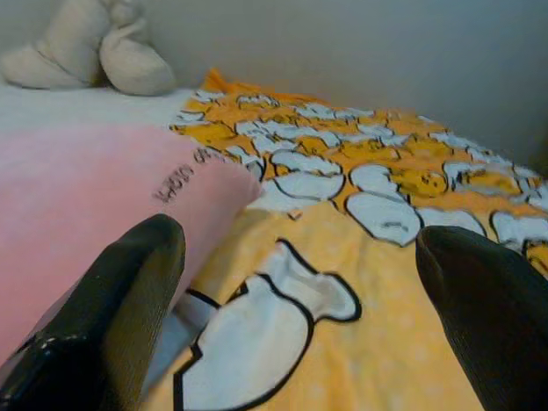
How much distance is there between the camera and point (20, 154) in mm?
269

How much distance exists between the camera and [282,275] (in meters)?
0.32

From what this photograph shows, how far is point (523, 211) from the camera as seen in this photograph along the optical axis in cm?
57.4

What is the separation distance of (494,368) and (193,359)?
218 mm

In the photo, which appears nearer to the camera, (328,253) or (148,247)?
(148,247)

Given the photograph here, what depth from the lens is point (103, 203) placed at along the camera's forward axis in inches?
9.56

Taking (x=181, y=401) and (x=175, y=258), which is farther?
(x=181, y=401)

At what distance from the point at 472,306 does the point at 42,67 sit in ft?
4.02

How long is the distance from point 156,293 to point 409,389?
20.9 cm

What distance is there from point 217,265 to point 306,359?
132 mm

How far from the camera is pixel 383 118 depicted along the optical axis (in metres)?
1.11

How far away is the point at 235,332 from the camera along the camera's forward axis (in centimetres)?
26.6

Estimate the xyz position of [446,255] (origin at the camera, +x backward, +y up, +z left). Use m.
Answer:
(-0.088, -0.012, -0.043)

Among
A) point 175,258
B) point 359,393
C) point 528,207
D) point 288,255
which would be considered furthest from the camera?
point 528,207

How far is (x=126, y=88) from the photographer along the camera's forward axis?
1.04 metres

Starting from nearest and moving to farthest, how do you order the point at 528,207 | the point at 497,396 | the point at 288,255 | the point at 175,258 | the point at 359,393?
the point at 497,396 → the point at 175,258 → the point at 359,393 → the point at 288,255 → the point at 528,207

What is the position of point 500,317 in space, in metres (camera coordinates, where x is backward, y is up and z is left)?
(-0.069, -0.022, -0.044)

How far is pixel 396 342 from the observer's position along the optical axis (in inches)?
10.11

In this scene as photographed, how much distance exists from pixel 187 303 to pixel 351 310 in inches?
5.39

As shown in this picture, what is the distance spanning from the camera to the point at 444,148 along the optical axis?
2.835ft

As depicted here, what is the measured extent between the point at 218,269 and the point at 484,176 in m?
0.62

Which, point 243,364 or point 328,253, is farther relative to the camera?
point 328,253

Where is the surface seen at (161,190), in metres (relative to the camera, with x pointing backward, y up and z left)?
(-0.278, 0.012, 0.088)
